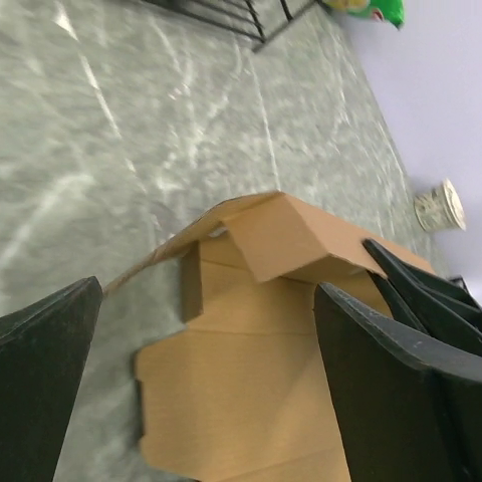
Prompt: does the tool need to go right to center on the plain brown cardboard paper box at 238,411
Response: Yes.

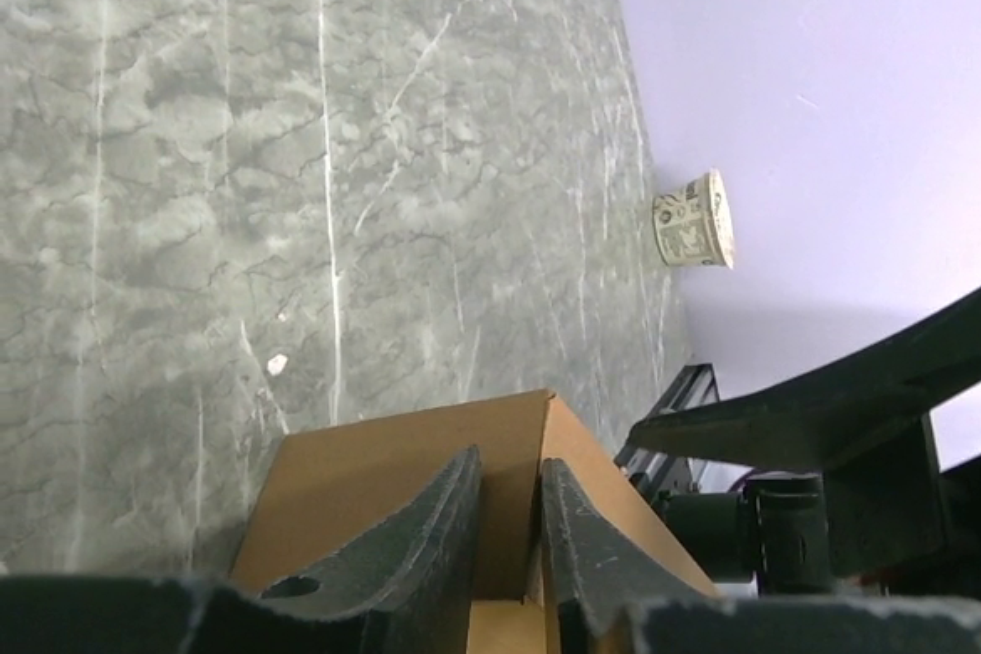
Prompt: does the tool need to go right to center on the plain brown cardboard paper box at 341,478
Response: No.

